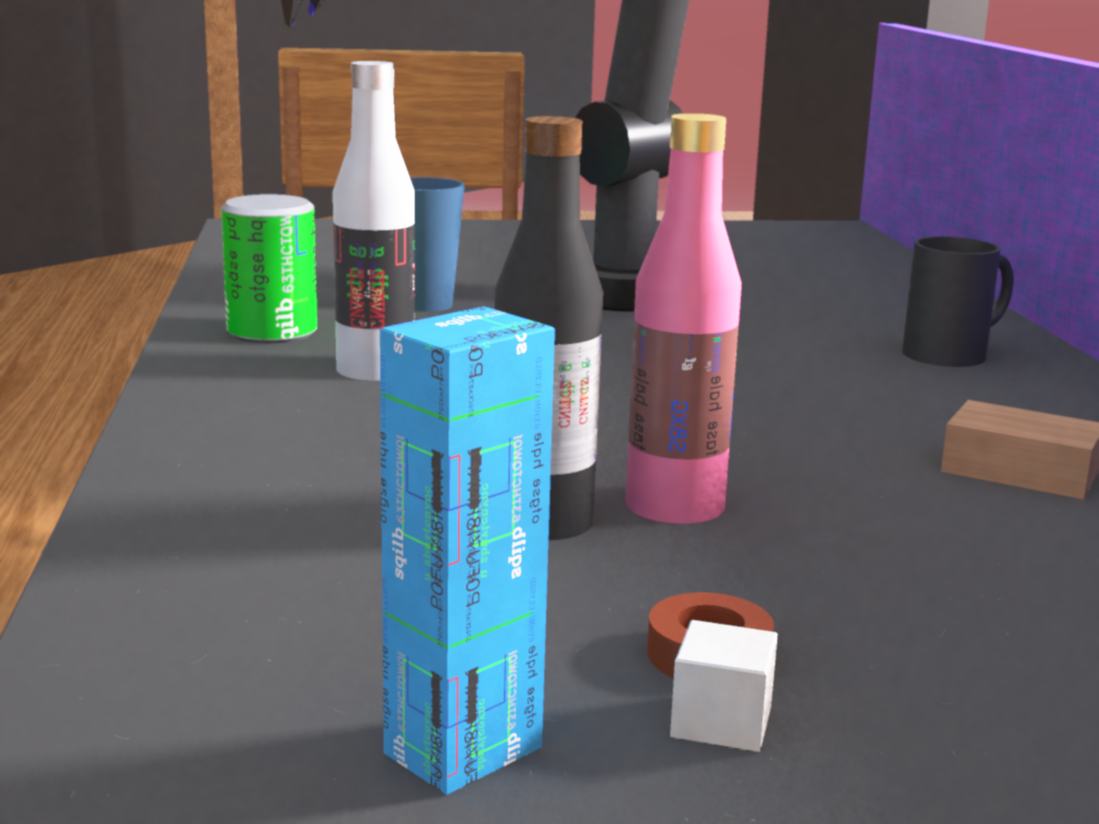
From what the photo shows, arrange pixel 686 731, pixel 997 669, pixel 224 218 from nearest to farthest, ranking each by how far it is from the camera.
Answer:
pixel 686 731 → pixel 997 669 → pixel 224 218

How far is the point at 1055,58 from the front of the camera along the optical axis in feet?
4.137

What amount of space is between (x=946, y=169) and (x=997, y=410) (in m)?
0.607

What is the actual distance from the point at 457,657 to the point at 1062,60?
3.045 feet

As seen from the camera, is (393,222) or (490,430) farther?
(393,222)

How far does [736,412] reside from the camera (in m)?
1.035

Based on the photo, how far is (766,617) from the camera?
0.685 m

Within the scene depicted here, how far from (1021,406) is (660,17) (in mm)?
444

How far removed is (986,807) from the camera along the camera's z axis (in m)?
0.574

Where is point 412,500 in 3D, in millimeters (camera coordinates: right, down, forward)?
(-52, 34, 546)

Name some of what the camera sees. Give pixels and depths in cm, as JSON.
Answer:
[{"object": "mug", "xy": [954, 299], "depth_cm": 114.2}, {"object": "bottle", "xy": [372, 228], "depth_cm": 104.5}]

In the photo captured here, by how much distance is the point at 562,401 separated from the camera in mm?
784

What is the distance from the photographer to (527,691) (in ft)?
1.934

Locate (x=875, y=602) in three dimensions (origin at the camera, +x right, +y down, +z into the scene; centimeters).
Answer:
(17.0, 9.9, 74.7)

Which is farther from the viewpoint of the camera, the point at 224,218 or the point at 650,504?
the point at 224,218

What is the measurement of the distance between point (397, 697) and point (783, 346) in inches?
27.33

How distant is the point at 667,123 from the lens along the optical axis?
127.3cm

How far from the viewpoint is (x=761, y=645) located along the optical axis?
616 mm
